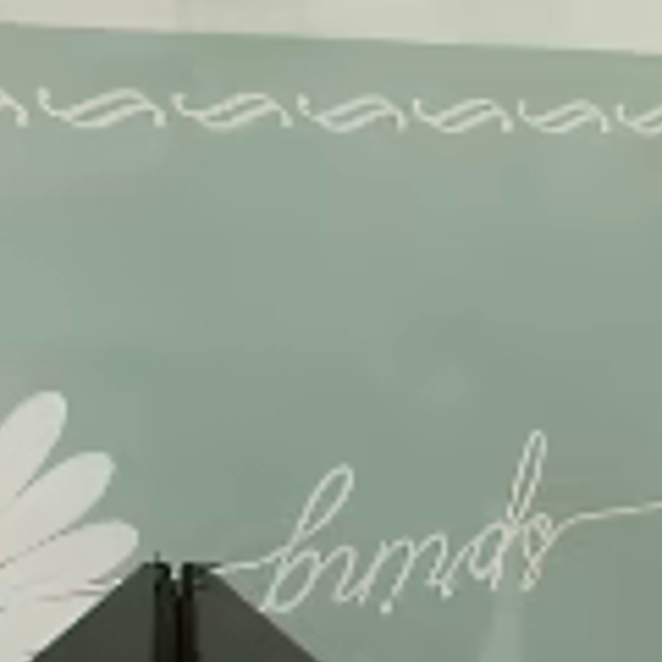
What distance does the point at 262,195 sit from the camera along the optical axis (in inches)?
13.24

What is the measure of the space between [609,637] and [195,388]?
15.4 centimetres

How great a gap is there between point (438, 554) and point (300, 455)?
0.171ft

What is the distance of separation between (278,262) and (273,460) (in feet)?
0.167

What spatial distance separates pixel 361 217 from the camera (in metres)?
0.351

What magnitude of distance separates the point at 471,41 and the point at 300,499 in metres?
0.132

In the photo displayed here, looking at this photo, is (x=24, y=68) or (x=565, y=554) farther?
(x=565, y=554)

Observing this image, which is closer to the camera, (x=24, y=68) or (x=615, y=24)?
(x=24, y=68)

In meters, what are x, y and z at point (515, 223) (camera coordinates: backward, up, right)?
(-0.376, 0.030, 0.051)

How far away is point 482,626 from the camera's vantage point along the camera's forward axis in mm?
373

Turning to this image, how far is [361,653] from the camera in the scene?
13.90 inches

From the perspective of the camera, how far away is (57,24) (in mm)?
309

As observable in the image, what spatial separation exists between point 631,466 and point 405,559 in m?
0.081

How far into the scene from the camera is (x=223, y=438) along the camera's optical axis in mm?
332

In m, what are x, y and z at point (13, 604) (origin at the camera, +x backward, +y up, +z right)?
(-0.304, -0.064, -0.074)

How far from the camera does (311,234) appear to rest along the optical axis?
13.53 inches

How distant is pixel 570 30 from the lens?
1.259ft

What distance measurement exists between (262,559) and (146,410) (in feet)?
0.166

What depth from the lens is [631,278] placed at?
397 millimetres

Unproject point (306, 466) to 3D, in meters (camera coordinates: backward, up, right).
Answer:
(-0.344, -0.035, -0.006)
